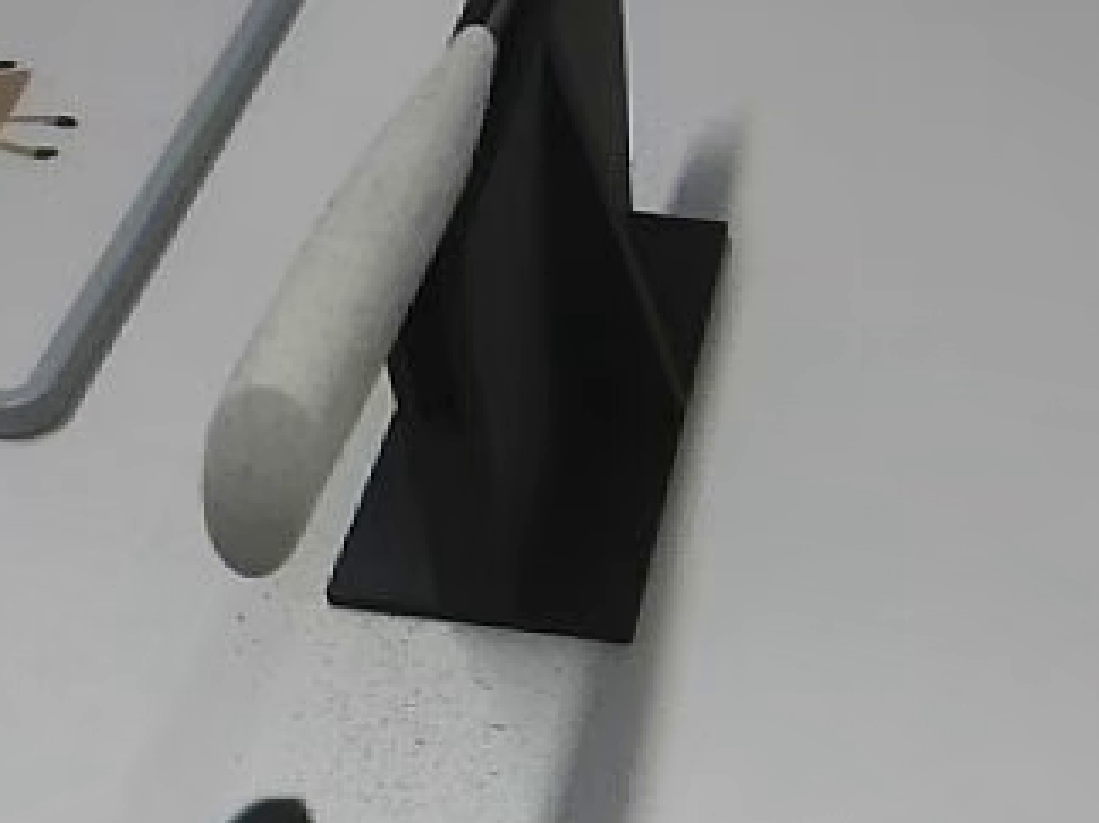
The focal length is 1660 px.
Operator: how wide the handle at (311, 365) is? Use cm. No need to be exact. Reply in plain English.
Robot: About 2 cm, judging by the image.
